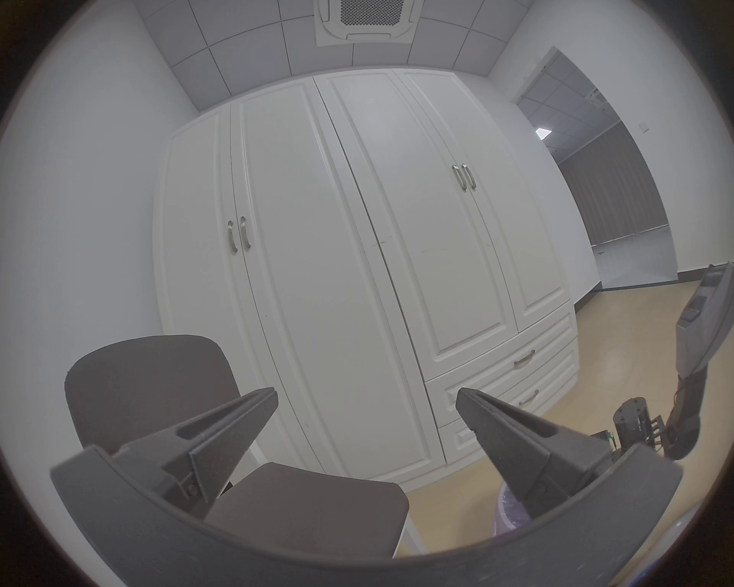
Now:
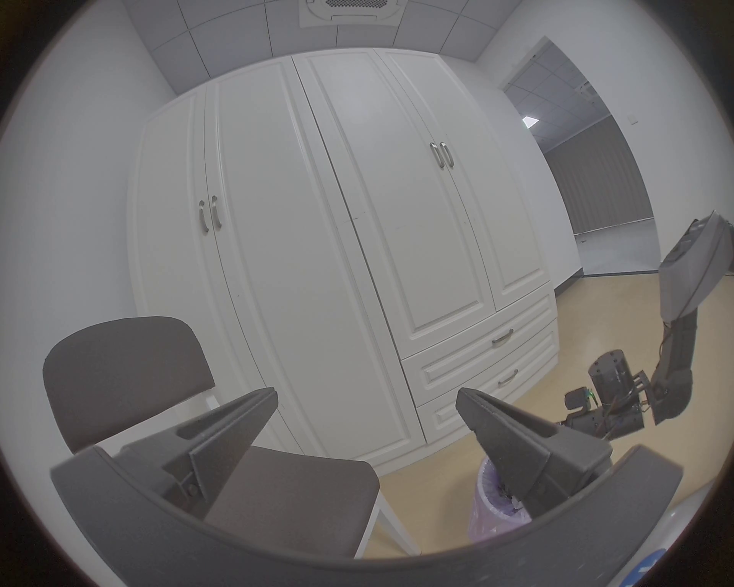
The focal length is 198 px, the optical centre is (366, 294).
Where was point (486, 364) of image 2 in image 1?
[508, 385]
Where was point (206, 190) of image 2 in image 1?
[234, 210]
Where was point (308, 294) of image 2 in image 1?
[336, 317]
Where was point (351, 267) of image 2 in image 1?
[378, 291]
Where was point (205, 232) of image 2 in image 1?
[234, 252]
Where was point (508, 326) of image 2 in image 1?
[530, 347]
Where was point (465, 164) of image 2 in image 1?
[486, 186]
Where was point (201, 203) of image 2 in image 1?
[229, 223]
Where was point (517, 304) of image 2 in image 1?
[538, 324]
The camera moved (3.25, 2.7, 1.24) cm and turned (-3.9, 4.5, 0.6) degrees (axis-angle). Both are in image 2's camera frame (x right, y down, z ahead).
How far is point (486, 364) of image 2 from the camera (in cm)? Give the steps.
In image 1: (508, 385)
Lens distortion: too large to triangulate
Depth: about 63.2 cm
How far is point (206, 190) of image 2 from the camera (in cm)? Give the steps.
In image 1: (234, 210)
Lens distortion: too large to triangulate
Depth: about 47.0 cm
